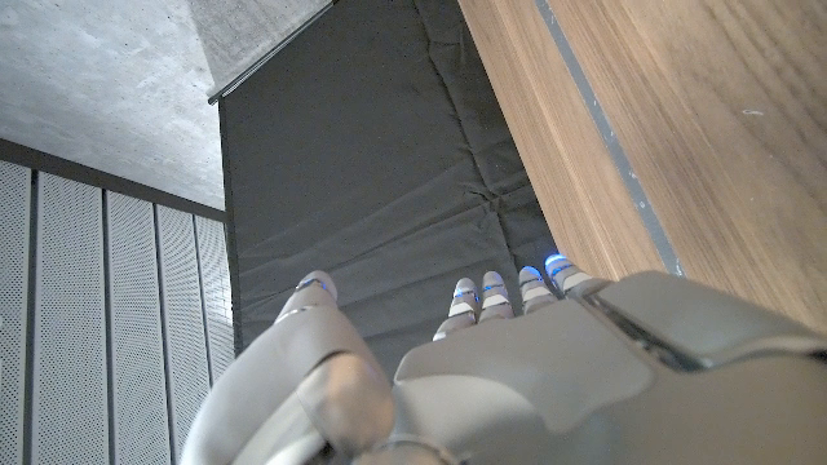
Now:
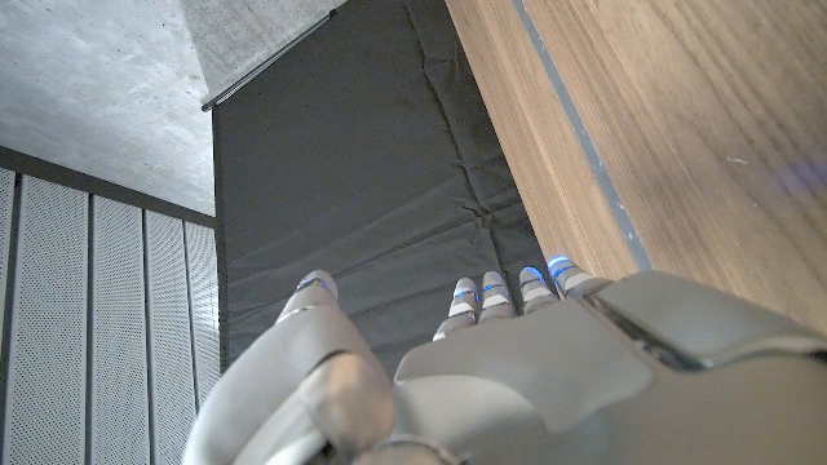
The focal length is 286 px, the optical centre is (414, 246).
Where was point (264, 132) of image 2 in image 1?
[270, 123]
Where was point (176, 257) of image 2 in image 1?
[188, 251]
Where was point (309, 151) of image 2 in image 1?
[316, 141]
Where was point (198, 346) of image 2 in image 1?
[211, 337]
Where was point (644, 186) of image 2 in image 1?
[657, 151]
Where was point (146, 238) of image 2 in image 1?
[158, 232]
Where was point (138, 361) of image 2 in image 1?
[155, 351]
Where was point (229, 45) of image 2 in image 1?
[233, 36]
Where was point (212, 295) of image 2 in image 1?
[224, 286]
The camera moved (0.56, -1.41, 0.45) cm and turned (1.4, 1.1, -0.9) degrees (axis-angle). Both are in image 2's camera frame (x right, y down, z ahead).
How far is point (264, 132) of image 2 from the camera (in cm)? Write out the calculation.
Match in image 1: (270, 123)
Lens distortion: small, but non-square pixels can throw off triangulation
Depth by eye ≈ 90.4 cm
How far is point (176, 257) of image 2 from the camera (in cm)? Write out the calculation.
Match in image 1: (188, 251)
Lens distortion: small
Without the rotation = (188, 251) rotated by (-1.4, -1.1, 0.9) degrees = (179, 254)
Shift in x = 179 − 176 = 3 px, too small to triangulate
Depth by eye ≈ 149.4 cm
